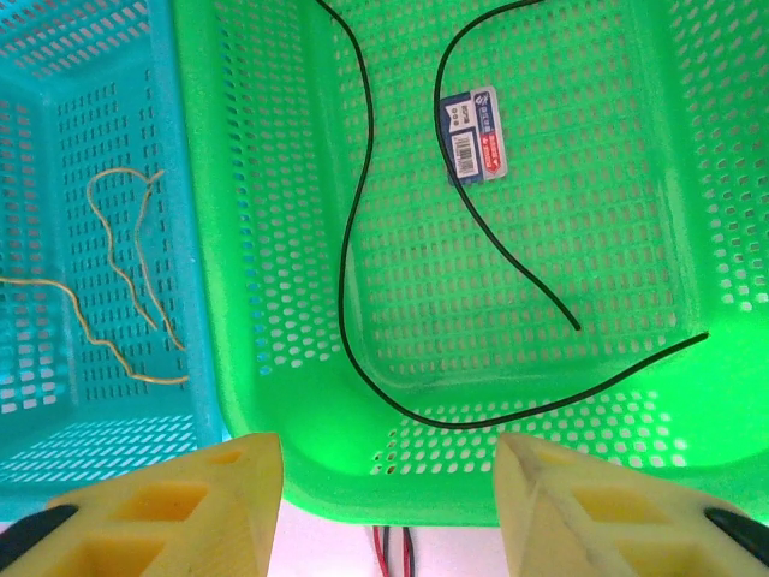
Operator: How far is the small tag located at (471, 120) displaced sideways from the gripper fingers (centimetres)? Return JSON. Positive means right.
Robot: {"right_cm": 4.9}
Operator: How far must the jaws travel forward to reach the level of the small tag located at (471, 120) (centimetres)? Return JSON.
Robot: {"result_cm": 22.6}
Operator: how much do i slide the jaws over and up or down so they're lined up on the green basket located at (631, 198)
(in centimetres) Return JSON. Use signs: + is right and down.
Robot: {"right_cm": 13.0, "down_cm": -0.3}
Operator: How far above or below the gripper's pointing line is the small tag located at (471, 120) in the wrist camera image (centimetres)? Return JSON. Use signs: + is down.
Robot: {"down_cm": -3.6}
